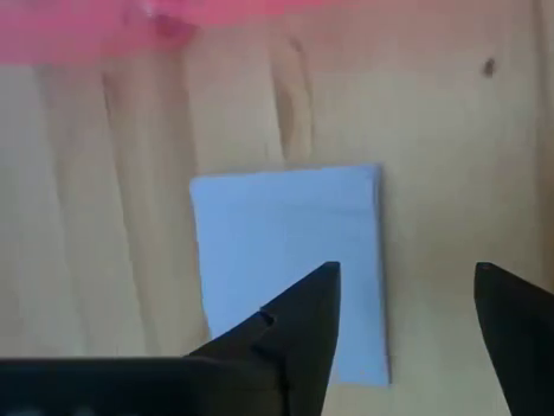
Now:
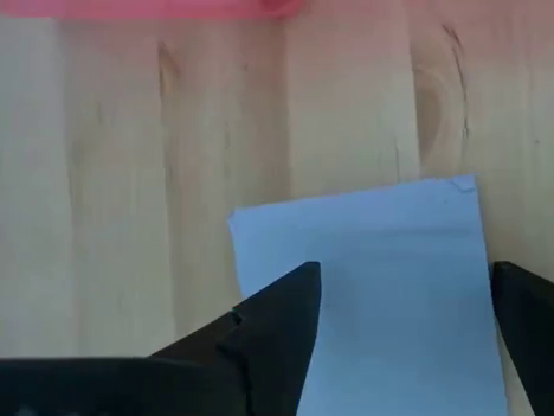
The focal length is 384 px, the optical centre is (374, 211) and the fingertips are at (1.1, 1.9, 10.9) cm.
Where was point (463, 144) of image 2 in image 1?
[312, 141]
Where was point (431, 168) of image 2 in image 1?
[291, 160]
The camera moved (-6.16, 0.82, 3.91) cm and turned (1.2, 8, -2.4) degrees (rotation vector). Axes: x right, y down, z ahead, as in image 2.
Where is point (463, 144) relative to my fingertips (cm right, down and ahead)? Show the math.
Match in image 1: (312, 141)
Lens distortion: small
Corrected for the turn = (312, 141) rotated by (-1.2, -8, 2.4) degrees = (259, 143)
Shift in x = 259 − 463 = -204 px
Pixels from centre = 259 − 374 = -115 px
Depth = (focal length × move right − pixels from centre × move ahead) ÷ shift = (384 × (-6.16) − (-115) × 3.91) ÷ (-204) = (-2365.44 − (-449.65)) ÷ (-204) = -1915.79 ÷ (-204) = 9.4 cm
Right of the camera = (x − centre x) × depth ÷ focal length = (463 − 374) × 9.4 ÷ 384 = 2.2 cm
Down from the camera = (y − centre y) × depth ÷ focal length = (144 − 211) × 9.4 ÷ 384 = -1.6 cm
From the fingertips = (right, down, depth) − fingertips = (2.2, -1.6, 9.4) − (1.1, 1.9, 10.9) = (1.1, -3.5, -1.5) cm
Between the fingers? no
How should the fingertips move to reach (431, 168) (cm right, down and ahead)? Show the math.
Match in image 1: (291, 160)
Lens distortion: small
Corrected for the turn = (291, 160) rotated by (-1.2, -8, 2.4) degrees = (235, 162)
Shift in x = 235 − 431 = -196 px
Pixels from centre = 235 − 374 = -139 px
Depth = (focal length × move right − pixels from centre × move ahead) ÷ shift = (384 × (-6.16) − (-139) × 3.91) ÷ (-196) = (-2365.44 − (-543.49)) ÷ (-196) = -1821.95 ÷ (-196) = 9.3 cm
Right of the camera = (x − centre x) × depth ÷ focal length = (431 − 374) × 9.3 ÷ 384 = 1.4 cm
Down from the camera = (y − centre y) × depth ÷ focal length = (168 − 211) × 9.3 ÷ 384 = -1.0 cm
From the fingertips = (right, down, depth) − fingertips = (1.4, -1.0, 9.3) − (1.1, 1.9, 10.9) = (0.3, -2.9, -1.6) cm
Between the fingers? no
